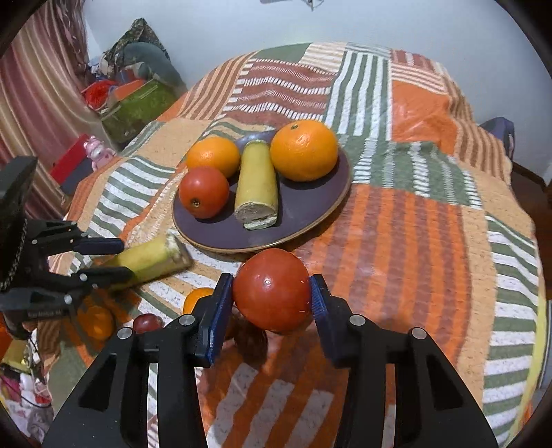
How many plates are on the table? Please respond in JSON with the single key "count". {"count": 1}
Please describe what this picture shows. A black gripper holds a round reddish-orange item above a striped tablecloth, near a plate of round orange and red produce with a green elongated piece, while another black robotic hand is visible on the left.
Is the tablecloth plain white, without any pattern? No, the tablecloth has a pattern of coloured stripes.
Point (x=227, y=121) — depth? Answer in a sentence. It's 31.4 centimetres away.
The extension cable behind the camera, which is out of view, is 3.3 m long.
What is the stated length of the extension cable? The extension cable is stated to be 3.3 m long.
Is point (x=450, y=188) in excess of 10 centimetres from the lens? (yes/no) yes
